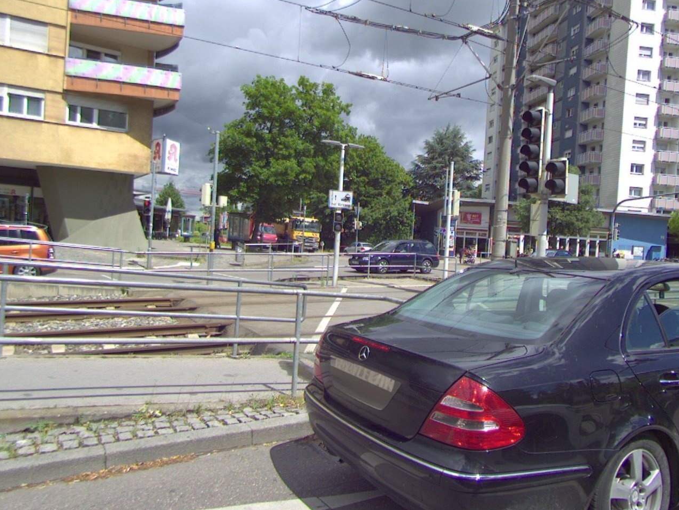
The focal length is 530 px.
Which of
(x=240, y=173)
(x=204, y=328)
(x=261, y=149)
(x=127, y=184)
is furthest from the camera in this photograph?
(x=240, y=173)

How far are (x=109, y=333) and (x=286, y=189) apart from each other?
22.8 m

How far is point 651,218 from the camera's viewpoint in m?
62.1

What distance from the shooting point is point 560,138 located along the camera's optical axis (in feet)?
243

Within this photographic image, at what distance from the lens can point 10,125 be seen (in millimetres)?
21994

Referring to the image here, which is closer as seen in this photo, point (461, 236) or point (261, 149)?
point (261, 149)

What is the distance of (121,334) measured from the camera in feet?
26.8

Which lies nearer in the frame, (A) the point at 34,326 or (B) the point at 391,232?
(A) the point at 34,326

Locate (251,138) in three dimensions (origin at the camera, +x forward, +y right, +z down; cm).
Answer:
(2993, -502, -640)

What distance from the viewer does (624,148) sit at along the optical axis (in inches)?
2555

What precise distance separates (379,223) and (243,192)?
31.6 m

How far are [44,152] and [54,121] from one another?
1.38 meters

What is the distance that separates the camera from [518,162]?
8.74 m

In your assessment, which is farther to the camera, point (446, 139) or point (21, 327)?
point (446, 139)

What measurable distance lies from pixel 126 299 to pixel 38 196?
18.6 metres

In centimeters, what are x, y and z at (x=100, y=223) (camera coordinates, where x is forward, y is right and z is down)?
(2464, -1122, -144)

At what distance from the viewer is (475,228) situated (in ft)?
197

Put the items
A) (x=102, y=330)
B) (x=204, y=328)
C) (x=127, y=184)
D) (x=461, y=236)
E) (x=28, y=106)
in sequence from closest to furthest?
1. (x=102, y=330)
2. (x=204, y=328)
3. (x=28, y=106)
4. (x=127, y=184)
5. (x=461, y=236)

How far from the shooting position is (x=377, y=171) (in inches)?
2510

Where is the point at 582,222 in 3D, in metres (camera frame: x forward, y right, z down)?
(50.98, 23.43, -2.99)

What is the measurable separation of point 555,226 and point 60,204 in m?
42.9

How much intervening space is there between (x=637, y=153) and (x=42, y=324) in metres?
71.5

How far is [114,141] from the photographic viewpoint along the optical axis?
78.3 ft
